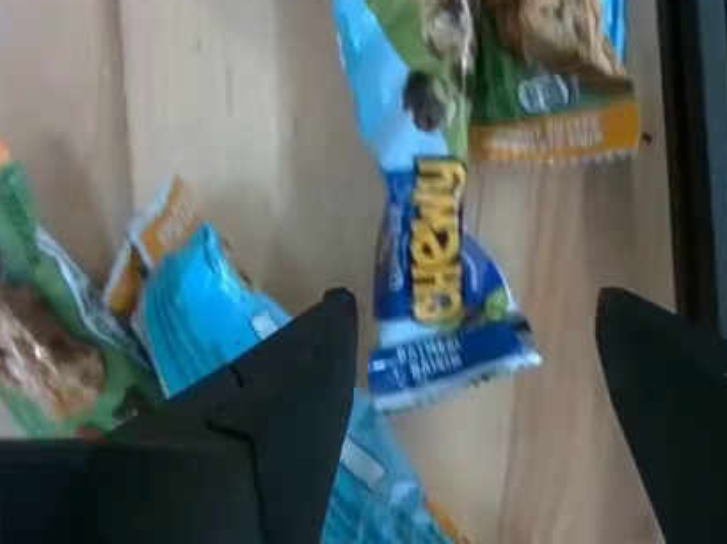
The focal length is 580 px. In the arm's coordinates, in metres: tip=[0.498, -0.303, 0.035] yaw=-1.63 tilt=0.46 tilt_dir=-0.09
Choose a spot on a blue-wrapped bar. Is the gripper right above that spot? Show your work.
Blue-wrapped bar: at (431, 260)
Spot straight below the gripper: (484, 311)
Error right in the picture ≈ -0.012 m
Error up in the picture ≈ 0.010 m
Picture right, in the arm's axes = (cos(yaw), sin(yaw)) = (cos(-1.63), sin(-1.63)) = (-0.059, -0.998)
Picture up, in the arm's axes = (-sin(yaw), cos(yaw)) = (0.998, -0.059)
Move = error right × picture right + error up × picture up = -0.012 × (-0.059, -0.998) + 0.010 × (0.998, -0.059) = (0.011, 0.011) m
Target = tip + move = (0.498, -0.303) + (0.011, 0.011) = (0.509, -0.292) m
Distance to move = √(0.011² + 0.011²) = 0.016 m
Lined up (within 0.02 m)? 0.016 < 0.02, so yes
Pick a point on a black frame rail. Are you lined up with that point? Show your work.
Black frame rail: at (724, 116)
Spot straight below the gripper: (484, 311)
Error right in the picture ≈ 0.056 m
Error up in the picture ≈ 0.044 m
Picture right, in the arm's axes = (cos(yaw), sin(yaw)) = (cos(-1.63), sin(-1.63)) = (-0.059, -0.998)
Picture up, in the arm's axes = (-sin(yaw), cos(yaw)) = (0.998, -0.059)
Move = error right × picture right + error up × picture up = 0.056 × (-0.059, -0.998) + 0.044 × (0.998, -0.059) = (0.041, -0.058) m
Target = tip + move = (0.498, -0.303) + (0.041, -0.058) = (0.539, -0.361) m
Distance to move = √(0.041² + (-0.058)²) = 0.071 m
Lined up (within 0.02 m)? 0.071 ≥ 0.02, so no
